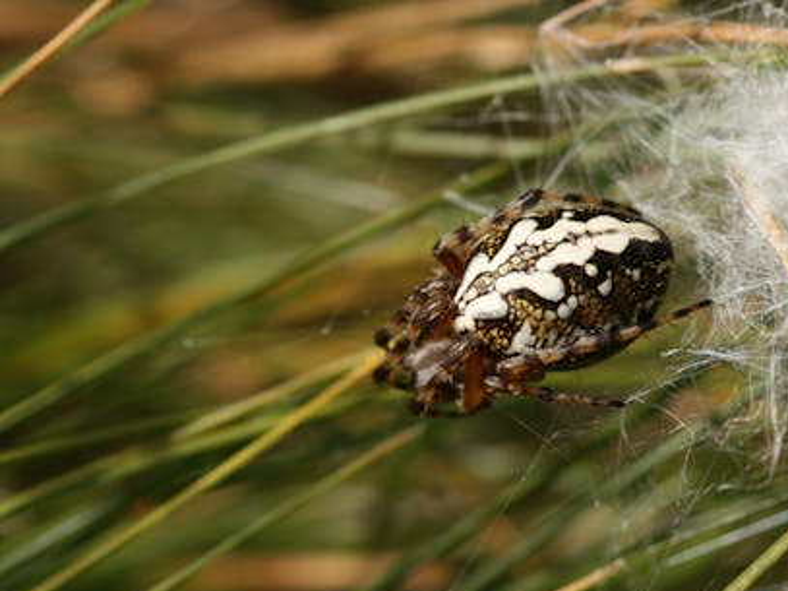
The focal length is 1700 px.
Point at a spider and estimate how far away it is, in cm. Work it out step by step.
Pixel: (529, 301)
Opposite edges: (374, 378), (665, 235)
Apparent size = sqrt((665 - 374)^2 + (378 - 235)^2) = 324 px
Real size: about 1.3 cm
Depth = focal length * real size / apparent size = 1700 * 1.3 / 324 = 6.8 cm
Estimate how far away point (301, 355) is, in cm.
8.4
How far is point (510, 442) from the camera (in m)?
0.085
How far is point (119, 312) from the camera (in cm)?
8.4
